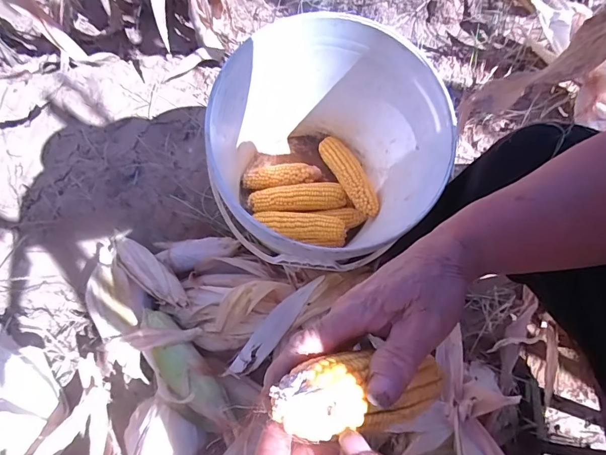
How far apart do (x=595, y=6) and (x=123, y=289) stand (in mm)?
1397

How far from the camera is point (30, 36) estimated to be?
1.15m

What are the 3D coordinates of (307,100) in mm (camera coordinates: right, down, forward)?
(9, -230, 727)

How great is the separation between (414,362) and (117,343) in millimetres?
576

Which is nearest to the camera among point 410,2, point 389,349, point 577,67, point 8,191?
point 389,349

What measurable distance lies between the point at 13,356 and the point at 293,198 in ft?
1.79

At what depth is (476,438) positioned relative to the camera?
585 millimetres

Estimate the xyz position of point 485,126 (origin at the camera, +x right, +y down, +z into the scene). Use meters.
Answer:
(0.422, -0.235, 0.927)

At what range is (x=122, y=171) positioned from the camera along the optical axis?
92.1 centimetres

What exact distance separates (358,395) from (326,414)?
2.1cm

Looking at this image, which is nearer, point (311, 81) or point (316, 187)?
point (311, 81)

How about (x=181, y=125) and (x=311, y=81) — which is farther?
(x=181, y=125)

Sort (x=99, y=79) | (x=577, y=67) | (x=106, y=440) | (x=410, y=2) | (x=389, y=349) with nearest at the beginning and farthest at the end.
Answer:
(x=389, y=349), (x=577, y=67), (x=106, y=440), (x=99, y=79), (x=410, y=2)

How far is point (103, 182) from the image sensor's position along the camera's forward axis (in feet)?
2.91

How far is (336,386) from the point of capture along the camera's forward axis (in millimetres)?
208

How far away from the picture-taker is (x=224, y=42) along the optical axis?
3.855ft

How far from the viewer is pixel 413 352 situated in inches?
8.72

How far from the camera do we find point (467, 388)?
0.62m

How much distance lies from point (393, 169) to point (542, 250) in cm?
41.7

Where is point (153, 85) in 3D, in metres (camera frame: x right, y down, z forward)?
(-0.396, -0.375, 1.059)

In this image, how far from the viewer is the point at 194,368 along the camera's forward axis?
2.058 ft

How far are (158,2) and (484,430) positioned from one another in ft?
3.18
